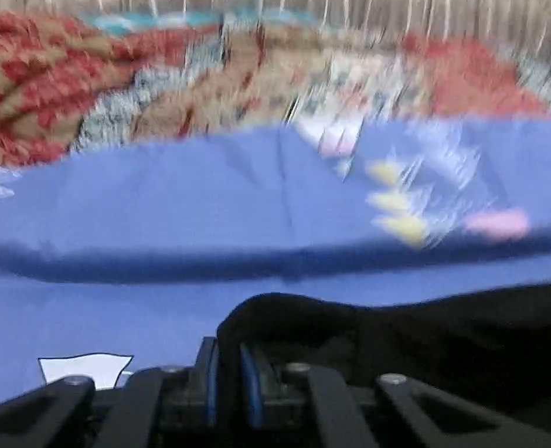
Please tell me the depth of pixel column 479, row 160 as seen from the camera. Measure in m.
About 0.505 m
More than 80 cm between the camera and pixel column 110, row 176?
No
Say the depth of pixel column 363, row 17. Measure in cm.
About 113.7 cm
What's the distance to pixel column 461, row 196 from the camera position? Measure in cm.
About 47.4 cm
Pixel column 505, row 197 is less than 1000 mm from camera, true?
Yes
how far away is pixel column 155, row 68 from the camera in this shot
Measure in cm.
About 62.9 cm
